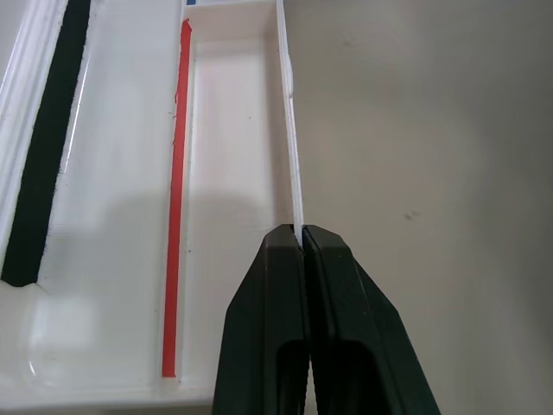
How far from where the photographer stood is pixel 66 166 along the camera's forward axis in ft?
0.41

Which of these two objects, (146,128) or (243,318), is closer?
(243,318)

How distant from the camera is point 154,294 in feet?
0.37

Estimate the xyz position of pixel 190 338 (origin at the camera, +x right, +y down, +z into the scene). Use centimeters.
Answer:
(-2.7, 4.1, 10.7)

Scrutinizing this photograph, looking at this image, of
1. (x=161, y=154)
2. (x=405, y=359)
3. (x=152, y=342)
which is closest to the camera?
(x=405, y=359)

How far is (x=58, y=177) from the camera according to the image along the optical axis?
0.408ft

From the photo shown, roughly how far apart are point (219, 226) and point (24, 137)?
72 millimetres

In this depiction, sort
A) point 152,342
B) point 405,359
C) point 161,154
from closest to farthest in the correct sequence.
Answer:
point 405,359
point 152,342
point 161,154

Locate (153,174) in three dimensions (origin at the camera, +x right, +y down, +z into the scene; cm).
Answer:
(-4.7, -1.3, 13.0)

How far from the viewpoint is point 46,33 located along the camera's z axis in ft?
0.41

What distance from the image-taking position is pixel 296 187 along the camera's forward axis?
102mm

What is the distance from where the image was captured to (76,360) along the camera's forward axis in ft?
0.35

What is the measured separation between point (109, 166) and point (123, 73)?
0.146ft

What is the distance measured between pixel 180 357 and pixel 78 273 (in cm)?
4.6

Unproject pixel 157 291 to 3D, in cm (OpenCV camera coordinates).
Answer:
(-3.9, 2.8, 11.3)

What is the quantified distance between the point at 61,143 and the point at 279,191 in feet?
0.28

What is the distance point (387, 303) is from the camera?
0.220ft

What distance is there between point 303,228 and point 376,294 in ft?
0.10

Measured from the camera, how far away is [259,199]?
12.8 cm

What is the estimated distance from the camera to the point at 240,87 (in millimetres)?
153

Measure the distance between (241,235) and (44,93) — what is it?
8.8 cm

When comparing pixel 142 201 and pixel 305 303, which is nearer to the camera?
pixel 305 303

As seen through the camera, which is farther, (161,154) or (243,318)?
(161,154)
